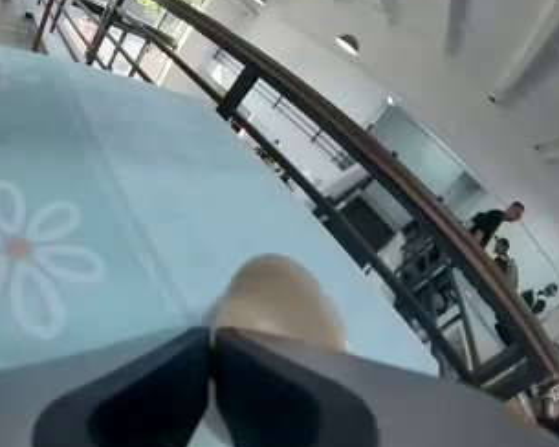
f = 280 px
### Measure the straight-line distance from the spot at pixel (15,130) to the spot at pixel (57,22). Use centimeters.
309.6 cm

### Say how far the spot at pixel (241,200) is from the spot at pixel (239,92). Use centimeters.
60.2 cm

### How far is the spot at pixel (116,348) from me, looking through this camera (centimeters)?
19.6 cm

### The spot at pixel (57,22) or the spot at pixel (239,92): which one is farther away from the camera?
The spot at pixel (57,22)

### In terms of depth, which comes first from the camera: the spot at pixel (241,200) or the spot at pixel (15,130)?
The spot at pixel (15,130)

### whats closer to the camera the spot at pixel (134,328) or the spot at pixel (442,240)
The spot at pixel (134,328)

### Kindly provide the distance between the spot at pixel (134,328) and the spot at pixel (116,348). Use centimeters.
2.7 cm

